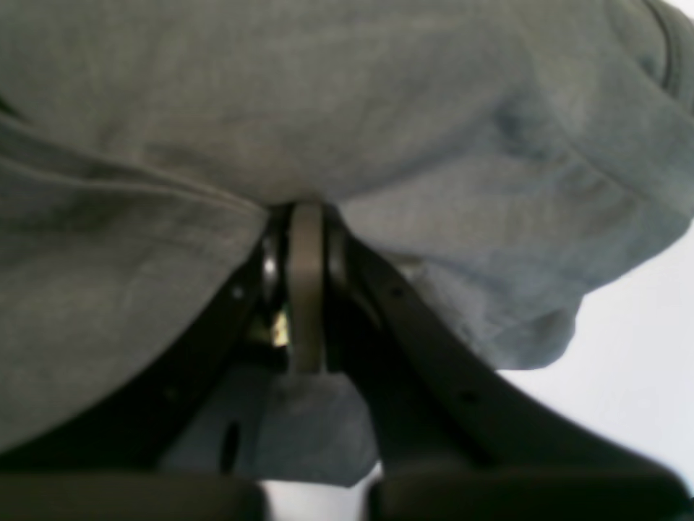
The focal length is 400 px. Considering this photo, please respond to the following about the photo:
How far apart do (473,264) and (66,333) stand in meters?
0.13

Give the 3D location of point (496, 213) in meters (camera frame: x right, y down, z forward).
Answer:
(0.049, -0.015, 0.136)

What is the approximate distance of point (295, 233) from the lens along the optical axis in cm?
10.0

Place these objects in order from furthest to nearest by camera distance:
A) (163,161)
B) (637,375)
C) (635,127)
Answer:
(637,375) > (635,127) > (163,161)

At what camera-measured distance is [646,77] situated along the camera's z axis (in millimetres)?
136

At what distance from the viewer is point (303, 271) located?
0.10 meters

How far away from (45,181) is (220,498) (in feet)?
0.31

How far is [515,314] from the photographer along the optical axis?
16.0 cm

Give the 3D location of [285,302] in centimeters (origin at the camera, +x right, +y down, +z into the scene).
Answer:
(-1.5, 1.0, 9.7)

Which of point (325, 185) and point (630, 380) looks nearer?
point (325, 185)

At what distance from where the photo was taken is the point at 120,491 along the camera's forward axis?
36mm

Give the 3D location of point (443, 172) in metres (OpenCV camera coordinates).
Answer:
(0.029, -0.027, 0.125)

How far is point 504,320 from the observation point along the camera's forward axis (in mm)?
160

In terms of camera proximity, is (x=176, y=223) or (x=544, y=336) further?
(x=544, y=336)

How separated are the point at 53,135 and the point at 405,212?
97 millimetres

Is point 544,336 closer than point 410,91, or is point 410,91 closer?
point 410,91

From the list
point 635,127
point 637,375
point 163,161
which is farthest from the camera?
point 637,375

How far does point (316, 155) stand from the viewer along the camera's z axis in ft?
0.35

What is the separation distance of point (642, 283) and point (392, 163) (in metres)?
0.16

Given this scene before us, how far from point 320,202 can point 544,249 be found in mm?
83

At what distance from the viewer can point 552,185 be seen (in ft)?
0.46

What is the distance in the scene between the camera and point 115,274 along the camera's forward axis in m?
0.10

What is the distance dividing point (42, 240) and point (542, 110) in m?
0.15
